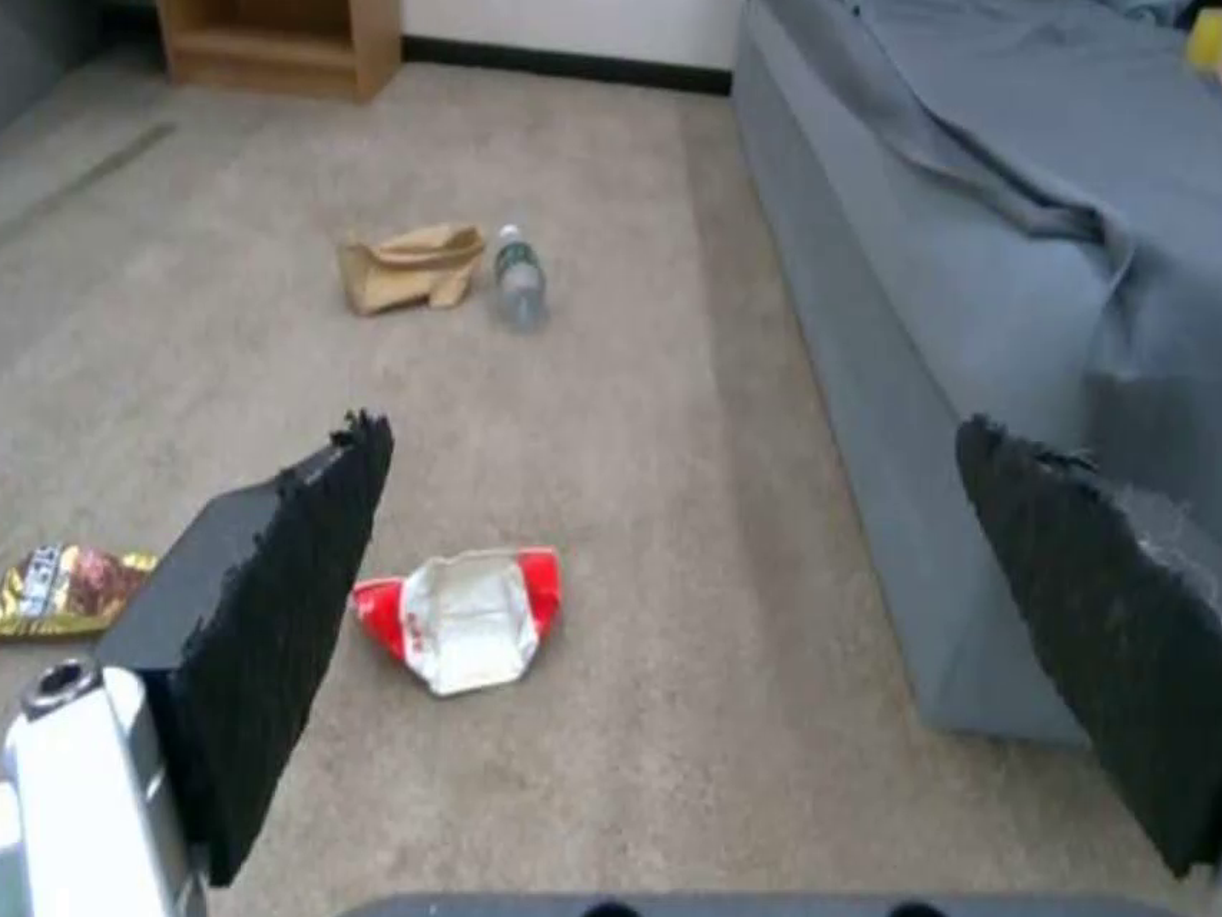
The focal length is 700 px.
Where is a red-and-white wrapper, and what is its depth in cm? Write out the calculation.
Position in the image: (466, 615)
Edge pixels: (376, 641), (559, 601)
Apparent size = √((559 − 376)² + (641 − 601)²) = 187 px
Real size ≈ 13.8 cm
Depth = focal length × real size / apparent size = 700 × 13.8 / 187 = 51.7 cm
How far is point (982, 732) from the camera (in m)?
0.532
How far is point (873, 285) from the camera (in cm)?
64.4
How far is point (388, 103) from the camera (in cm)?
149.0
